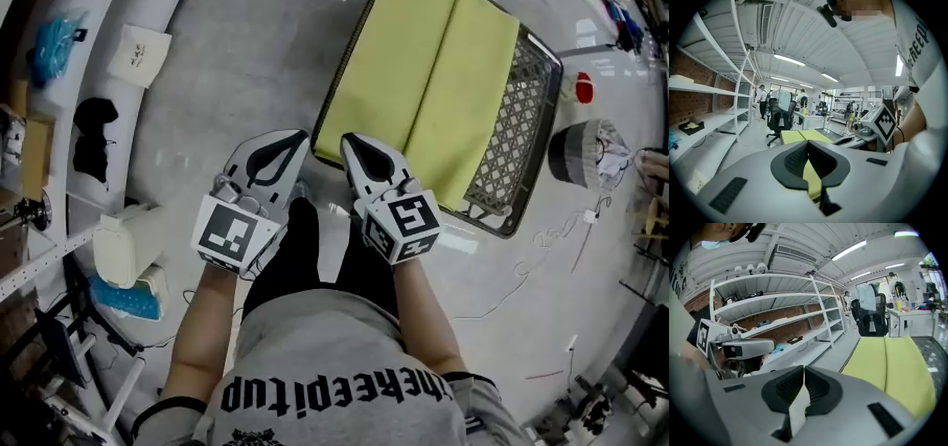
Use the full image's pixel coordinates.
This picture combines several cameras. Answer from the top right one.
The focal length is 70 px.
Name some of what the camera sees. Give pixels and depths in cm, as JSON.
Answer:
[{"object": "tablecloth", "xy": [799, 135], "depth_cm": 59.4}]

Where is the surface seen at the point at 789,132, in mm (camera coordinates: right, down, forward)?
(-180, 241, 628)

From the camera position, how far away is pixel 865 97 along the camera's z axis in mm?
3048

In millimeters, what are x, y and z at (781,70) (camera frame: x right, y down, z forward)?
(-1529, -2351, 3431)

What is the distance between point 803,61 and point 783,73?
6.265 ft

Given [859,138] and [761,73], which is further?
[761,73]

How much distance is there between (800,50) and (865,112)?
4.235 m

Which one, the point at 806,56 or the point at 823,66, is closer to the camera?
the point at 806,56

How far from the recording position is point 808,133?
0.660 meters

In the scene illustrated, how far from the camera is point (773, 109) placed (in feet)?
3.761

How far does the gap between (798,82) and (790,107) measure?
400.7cm

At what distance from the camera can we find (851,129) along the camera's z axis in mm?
2898

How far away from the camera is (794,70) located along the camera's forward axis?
346.4 centimetres

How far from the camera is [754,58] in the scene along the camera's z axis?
1.708 metres

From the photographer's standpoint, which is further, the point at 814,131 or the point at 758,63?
the point at 758,63

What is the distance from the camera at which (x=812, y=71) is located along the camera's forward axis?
3420 mm

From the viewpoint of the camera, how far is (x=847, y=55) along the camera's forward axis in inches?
68.25

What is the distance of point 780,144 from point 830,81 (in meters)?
4.607
